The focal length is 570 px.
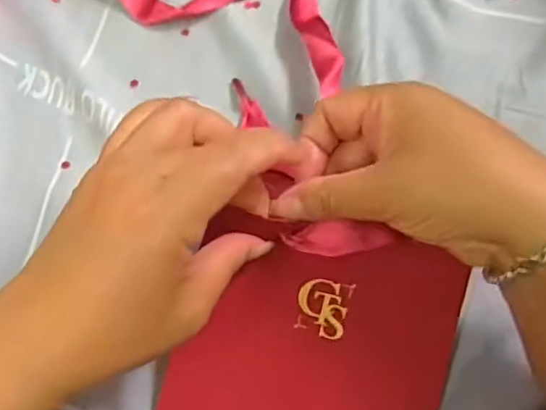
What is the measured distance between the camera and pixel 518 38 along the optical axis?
37.0 centimetres

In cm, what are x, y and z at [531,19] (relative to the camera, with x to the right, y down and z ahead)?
(16.6, -11.8, 37.5)

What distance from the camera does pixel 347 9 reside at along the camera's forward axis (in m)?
0.37

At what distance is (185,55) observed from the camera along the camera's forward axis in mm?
367

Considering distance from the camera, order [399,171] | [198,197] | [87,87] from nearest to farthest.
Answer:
[198,197]
[399,171]
[87,87]

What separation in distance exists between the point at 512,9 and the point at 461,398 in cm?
24.8

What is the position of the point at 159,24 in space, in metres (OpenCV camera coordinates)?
(-0.073, -0.116, 0.370)

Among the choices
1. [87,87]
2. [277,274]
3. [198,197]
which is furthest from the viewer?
[87,87]

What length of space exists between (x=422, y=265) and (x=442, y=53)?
15.0 centimetres

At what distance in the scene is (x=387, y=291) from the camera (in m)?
0.30

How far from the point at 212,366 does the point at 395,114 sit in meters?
0.16

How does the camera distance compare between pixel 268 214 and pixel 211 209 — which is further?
pixel 268 214

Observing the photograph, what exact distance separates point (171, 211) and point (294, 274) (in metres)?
0.11

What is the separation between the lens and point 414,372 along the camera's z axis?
29.5 centimetres

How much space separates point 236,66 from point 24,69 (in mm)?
134

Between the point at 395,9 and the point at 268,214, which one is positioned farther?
the point at 395,9

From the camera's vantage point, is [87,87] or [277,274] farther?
[87,87]

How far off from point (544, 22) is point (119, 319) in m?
0.32

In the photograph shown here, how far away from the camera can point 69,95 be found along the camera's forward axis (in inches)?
13.97

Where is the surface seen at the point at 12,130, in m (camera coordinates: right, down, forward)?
(-0.159, -0.046, 0.346)

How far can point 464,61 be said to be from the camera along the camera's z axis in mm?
369

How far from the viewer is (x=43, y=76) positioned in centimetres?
36.0

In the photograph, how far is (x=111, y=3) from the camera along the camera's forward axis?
0.38 meters
